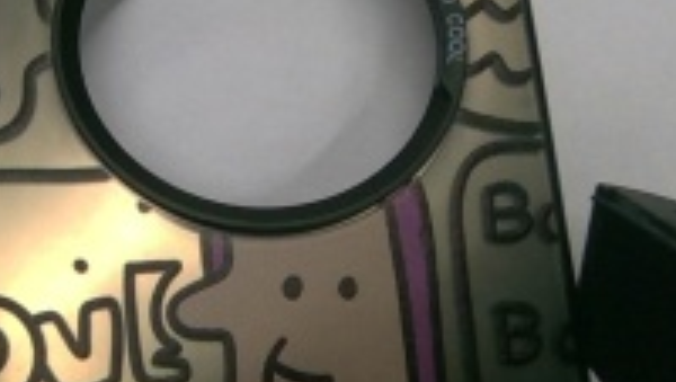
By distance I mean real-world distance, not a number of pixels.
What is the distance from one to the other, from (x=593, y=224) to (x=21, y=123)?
7.1cm

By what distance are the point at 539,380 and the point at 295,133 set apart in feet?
0.151

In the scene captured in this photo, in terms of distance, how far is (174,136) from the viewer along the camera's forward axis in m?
0.106

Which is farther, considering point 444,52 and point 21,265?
point 444,52

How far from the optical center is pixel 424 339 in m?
0.094

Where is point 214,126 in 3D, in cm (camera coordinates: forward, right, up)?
(10.7, -1.8, 0.9)

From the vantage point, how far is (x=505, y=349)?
9.6 centimetres

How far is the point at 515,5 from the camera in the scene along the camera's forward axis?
0.363 ft

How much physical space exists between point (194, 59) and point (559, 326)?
0.062 meters

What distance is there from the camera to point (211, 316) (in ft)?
0.294

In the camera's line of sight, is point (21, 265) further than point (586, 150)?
No

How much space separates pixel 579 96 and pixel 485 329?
1.75 inches

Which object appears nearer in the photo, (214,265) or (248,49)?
(214,265)

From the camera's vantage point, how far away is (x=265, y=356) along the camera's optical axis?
90 mm

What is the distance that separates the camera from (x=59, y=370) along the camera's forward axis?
0.276 feet

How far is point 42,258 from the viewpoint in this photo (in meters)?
0.087

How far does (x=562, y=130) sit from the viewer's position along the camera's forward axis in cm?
11.9

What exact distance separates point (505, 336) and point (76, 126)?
0.061 meters

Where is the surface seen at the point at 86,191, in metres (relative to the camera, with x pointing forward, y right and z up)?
(0.090, -0.032, 0.000)

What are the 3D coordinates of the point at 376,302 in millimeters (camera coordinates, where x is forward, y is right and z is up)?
(94, 4, -14)
